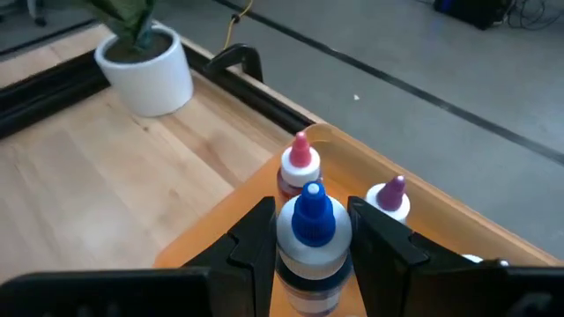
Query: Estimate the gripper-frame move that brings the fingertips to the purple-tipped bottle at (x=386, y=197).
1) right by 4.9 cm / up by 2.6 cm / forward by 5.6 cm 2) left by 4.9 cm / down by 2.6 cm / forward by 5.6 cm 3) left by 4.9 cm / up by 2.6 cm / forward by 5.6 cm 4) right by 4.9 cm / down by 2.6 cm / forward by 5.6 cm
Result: 4)
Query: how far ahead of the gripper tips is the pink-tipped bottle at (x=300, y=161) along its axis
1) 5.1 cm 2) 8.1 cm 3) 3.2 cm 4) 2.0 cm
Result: 2)
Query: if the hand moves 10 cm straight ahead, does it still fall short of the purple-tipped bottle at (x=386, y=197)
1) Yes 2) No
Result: 2)
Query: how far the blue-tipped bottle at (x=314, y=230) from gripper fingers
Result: 2.0 cm.
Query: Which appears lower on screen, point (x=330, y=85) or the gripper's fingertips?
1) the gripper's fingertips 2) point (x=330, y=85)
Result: 1)
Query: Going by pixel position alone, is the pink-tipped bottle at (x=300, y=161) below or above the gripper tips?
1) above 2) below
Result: 1)
